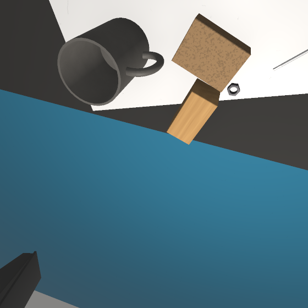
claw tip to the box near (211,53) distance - 29.8cm.
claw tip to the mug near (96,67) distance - 35.3cm.
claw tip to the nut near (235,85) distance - 32.9cm.
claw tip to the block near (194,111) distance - 29.8cm.
